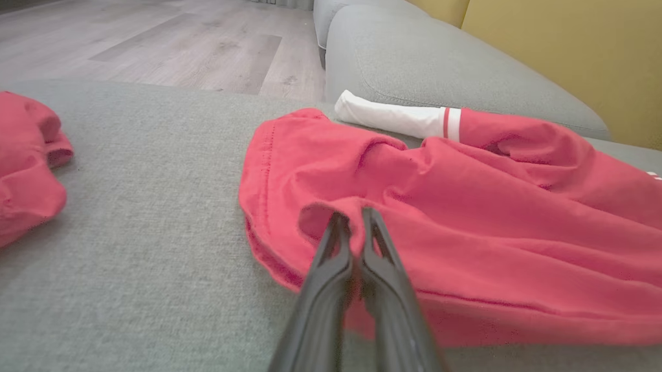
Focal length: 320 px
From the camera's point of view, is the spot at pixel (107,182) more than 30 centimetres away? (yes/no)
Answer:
no
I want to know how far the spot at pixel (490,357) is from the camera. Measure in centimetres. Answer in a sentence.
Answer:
The camera sees the spot at pixel (490,357) at a depth of 13.6 centimetres.
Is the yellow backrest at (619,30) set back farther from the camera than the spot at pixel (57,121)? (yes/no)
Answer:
yes
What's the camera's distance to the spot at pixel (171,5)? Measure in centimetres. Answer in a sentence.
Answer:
The spot at pixel (171,5) appears at a camera distance of 244.0 centimetres.
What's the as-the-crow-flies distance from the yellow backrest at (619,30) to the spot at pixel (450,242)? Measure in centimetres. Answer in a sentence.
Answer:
The distance of the yellow backrest at (619,30) from the spot at pixel (450,242) is about 86.1 centimetres.
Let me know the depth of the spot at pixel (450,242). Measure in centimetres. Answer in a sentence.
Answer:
The camera is separated from the spot at pixel (450,242) by 16.2 centimetres.
